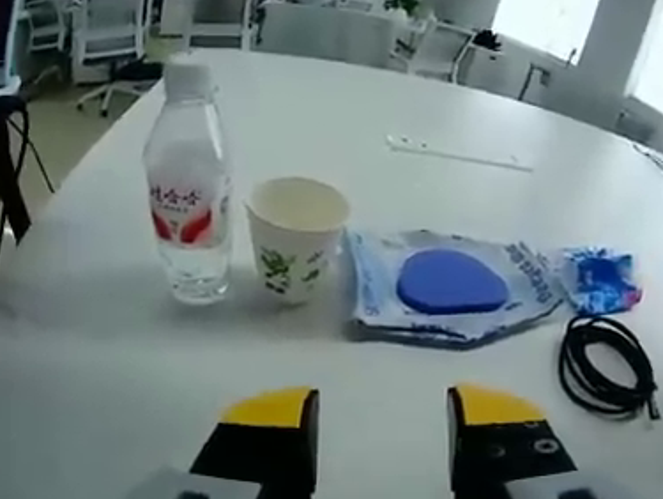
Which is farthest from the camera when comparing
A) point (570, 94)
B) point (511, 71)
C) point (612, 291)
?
point (511, 71)

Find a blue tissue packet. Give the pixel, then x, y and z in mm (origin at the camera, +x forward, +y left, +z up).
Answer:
(598, 278), at (357, -310, -39)

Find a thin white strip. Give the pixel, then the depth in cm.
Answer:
(458,151), 61.1 cm

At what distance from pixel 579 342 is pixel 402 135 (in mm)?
454

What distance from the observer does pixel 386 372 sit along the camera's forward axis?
10.11 inches

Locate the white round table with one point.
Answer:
(73, 372)

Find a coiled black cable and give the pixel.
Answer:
(610, 368)

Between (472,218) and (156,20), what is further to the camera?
(156,20)

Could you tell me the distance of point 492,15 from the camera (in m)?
3.88

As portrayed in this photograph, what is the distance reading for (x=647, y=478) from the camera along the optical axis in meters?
0.18

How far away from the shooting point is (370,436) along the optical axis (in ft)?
0.71

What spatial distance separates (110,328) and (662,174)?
159.0 cm

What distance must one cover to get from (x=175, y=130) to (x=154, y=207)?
0.176ft

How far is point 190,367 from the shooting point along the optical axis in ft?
0.77

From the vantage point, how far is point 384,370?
10.14 inches

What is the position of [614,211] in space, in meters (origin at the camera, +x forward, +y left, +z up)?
(0.562, -0.534, 0.066)

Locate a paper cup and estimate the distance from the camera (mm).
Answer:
[297,236], 242 mm

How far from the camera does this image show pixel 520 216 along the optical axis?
1.533 ft

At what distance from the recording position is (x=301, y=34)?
1.06 metres

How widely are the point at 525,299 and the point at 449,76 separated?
2.79 m

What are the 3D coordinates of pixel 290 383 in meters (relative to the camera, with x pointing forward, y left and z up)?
(0.240, 0.029, -0.089)

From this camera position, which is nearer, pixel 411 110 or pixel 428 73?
pixel 411 110

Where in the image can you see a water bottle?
(190, 186)
